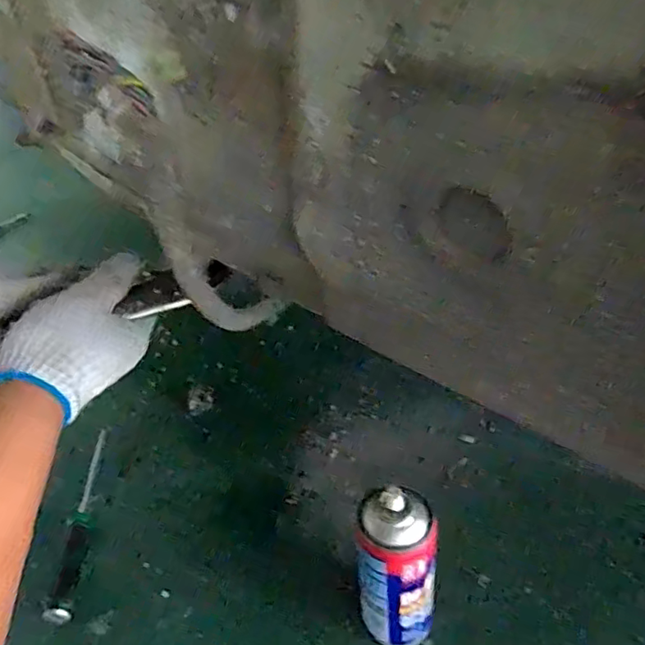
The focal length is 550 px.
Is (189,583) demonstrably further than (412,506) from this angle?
Yes

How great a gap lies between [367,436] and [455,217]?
53.0cm

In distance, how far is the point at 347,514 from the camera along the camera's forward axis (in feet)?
2.043

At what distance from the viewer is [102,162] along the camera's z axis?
0.349 meters

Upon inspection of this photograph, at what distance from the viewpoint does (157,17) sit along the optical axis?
245 millimetres

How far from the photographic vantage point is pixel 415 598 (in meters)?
0.456

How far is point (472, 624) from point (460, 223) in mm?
458

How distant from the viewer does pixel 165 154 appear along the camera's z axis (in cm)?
28.5

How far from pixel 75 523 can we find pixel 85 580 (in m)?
0.073

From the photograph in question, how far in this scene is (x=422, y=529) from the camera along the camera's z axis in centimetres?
43.1

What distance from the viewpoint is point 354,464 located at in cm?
67.8

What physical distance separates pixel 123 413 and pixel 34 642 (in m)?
0.292

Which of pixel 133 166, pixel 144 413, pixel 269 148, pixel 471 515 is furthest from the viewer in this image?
pixel 144 413

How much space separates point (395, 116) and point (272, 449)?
0.563m

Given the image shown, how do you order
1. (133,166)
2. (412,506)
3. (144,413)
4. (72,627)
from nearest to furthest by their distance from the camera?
(133,166), (412,506), (72,627), (144,413)

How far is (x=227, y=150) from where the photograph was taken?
264mm

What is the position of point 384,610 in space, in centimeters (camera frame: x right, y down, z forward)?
(5.3, 24.7, 47.1)

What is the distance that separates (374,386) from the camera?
76.2cm

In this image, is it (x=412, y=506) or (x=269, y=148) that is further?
(x=412, y=506)

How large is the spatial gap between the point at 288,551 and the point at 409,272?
0.452 meters

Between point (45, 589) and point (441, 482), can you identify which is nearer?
point (45, 589)

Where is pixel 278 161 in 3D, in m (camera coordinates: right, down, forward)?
(-0.019, -0.072, 0.247)

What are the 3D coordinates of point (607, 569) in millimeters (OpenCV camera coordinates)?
(279, 242, 543)
